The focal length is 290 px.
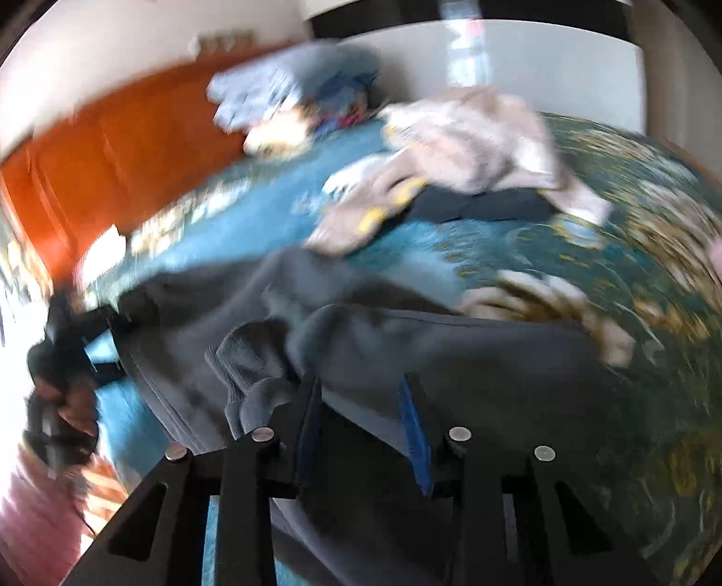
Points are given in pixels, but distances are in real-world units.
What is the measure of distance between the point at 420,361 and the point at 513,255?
0.548 feet

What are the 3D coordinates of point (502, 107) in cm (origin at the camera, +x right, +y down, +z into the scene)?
(20.7, -27.5, 32.2)

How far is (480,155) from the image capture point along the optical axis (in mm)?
296

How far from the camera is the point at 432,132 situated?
0.324m

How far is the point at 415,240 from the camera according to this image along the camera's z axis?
30.7 cm

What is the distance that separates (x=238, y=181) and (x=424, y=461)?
92.3 centimetres

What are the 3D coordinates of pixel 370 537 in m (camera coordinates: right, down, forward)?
(0.005, 0.108, 0.093)

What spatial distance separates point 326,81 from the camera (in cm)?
94.4

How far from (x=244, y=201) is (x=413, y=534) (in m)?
0.669

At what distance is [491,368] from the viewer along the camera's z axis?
141mm

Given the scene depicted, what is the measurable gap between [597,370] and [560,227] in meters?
0.212

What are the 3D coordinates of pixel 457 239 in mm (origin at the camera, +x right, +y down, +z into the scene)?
(102, -57, 291)

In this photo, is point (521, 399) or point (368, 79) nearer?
point (521, 399)

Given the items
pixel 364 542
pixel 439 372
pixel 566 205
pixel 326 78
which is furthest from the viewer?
pixel 326 78

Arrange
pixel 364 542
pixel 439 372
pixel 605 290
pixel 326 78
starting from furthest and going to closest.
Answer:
pixel 326 78 → pixel 605 290 → pixel 439 372 → pixel 364 542

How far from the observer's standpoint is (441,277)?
0.252 meters

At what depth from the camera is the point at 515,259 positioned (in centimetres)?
24.7

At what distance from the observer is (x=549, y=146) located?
28.5 centimetres

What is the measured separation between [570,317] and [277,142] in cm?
118.2

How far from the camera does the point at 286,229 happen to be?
419mm

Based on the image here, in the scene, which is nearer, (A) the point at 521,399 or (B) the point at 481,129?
(A) the point at 521,399

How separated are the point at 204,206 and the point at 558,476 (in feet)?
2.816
